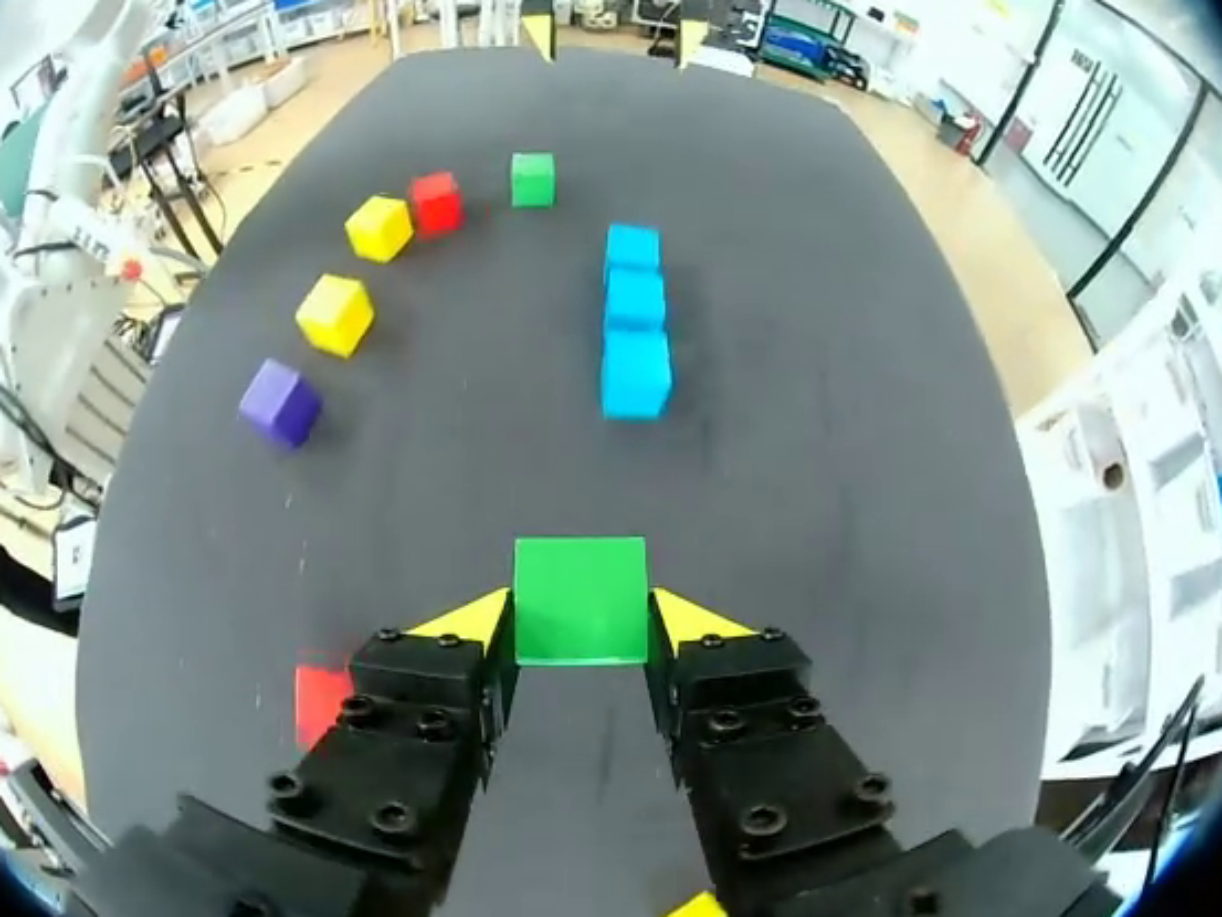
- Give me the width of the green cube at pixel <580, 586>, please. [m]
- Best guess: 0.029 m.
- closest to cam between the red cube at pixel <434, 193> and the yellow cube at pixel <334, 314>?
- The yellow cube is closer.
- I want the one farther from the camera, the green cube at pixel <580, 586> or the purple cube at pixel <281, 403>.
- It would be the purple cube.
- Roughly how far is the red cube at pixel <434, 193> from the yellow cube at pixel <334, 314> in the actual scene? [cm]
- roughly 11.6 cm
